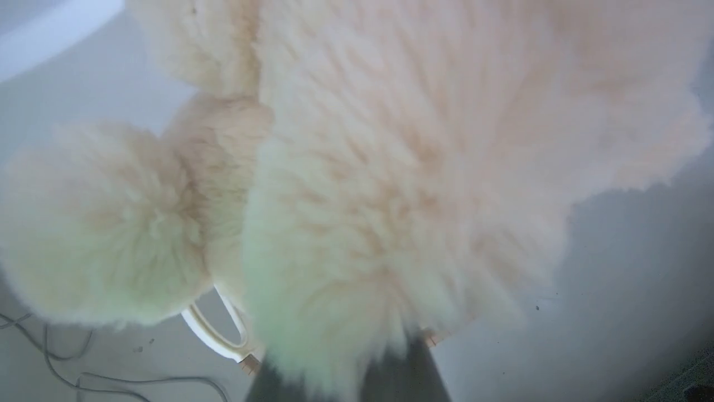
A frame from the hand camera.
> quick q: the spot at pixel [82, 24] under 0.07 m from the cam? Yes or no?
no
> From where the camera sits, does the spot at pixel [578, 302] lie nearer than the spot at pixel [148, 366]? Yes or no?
yes
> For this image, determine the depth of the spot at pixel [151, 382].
0.407 m, roughly.
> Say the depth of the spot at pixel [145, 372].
Roughly 0.410 m from the viewpoint.
